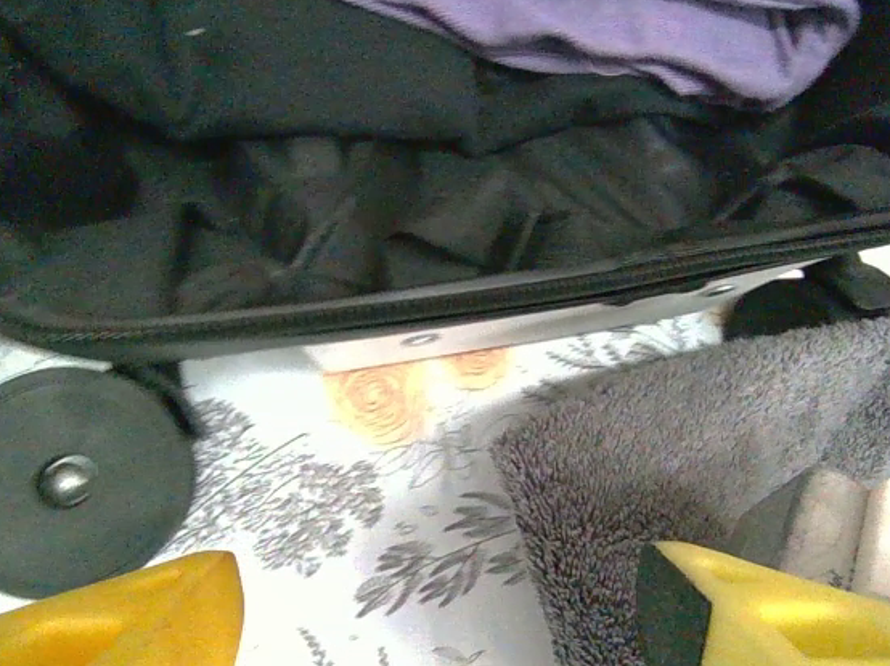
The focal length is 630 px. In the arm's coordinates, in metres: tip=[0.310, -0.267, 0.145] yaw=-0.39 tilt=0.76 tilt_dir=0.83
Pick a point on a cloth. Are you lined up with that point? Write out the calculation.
Cloth: pixel (659, 451)
Spot straight below the gripper: (323, 543)
Gap right in the picture ≈ 0.092 m
Gap up in the picture ≈ 0.026 m
Picture right, in the arm's axes = (cos(yaw), sin(yaw)) = (cos(-0.39), sin(-0.39)) = (0.925, -0.380)
Picture up, in the arm's axes = (-sin(yaw), cos(yaw)) = (0.380, 0.925)
Move = gap right × picture right + gap up × picture up = 0.092 × (0.925, -0.380) + 0.026 × (0.380, 0.925) = (0.095, -0.011) m
New position = tip + move = (0.310, -0.267) + (0.095, -0.011) = (0.405, -0.278) m
Distance to move = √(0.095² + (-0.011)²) = 0.096 m
Lined up (within 0.02 m)? 0.096 ≥ 0.02, so no
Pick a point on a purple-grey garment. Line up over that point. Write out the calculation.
Purple-grey garment: pixel (738, 34)
Spot straight below the gripper: (323, 543)
Gap right in the picture ≈ 0.140 m
Gap up in the picture ≈ 0.182 m
Picture right, in the arm's axes = (cos(yaw), sin(yaw)) = (cos(-0.39), sin(-0.39)) = (0.925, -0.380)
Picture up, in the arm's axes = (-sin(yaw), cos(yaw)) = (0.380, 0.925)
Move = gap right × picture right + gap up × picture up = 0.140 × (0.925, -0.380) + 0.182 × (0.380, 0.925) = (0.199, 0.115) m
New position = tip + move = (0.310, -0.267) + (0.199, 0.115) = (0.509, -0.152) m
Distance to move = √(0.199² + 0.115²) = 0.230 m
Lined up already (within 0.02 m)? 0.230 ≥ 0.02, so no
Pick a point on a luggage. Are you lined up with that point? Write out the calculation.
Luggage: pixel (180, 162)
Spot straight below the gripper: (323, 543)
Gap right in the picture ≈ -0.054 m
Gap up in the picture ≈ 0.125 m
Picture right, in the arm's axes = (cos(yaw), sin(yaw)) = (cos(-0.39), sin(-0.39)) = (0.925, -0.380)
Picture up, in the arm's axes = (-sin(yaw), cos(yaw)) = (0.380, 0.925)
Move = gap right × picture right + gap up × picture up = -0.054 × (0.925, -0.380) + 0.125 × (0.380, 0.925) = (-0.002, 0.136) m
New position = tip + move = (0.310, -0.267) + (-0.002, 0.136) = (0.308, -0.131) m
Distance to move = √((-0.002)² + 0.136²) = 0.136 m
Lined up (within 0.02 m)? 0.136 ≥ 0.02, so no
